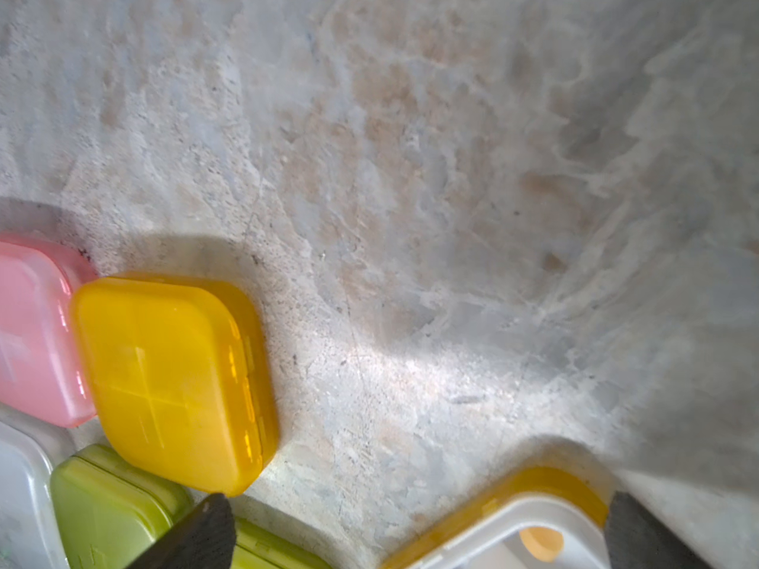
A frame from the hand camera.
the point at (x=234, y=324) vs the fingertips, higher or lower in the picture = higher
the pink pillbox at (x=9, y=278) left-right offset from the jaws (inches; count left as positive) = 6.1
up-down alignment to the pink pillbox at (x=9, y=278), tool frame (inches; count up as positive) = 0.8
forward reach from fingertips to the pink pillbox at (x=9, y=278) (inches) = 2.9
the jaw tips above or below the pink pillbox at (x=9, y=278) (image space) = below
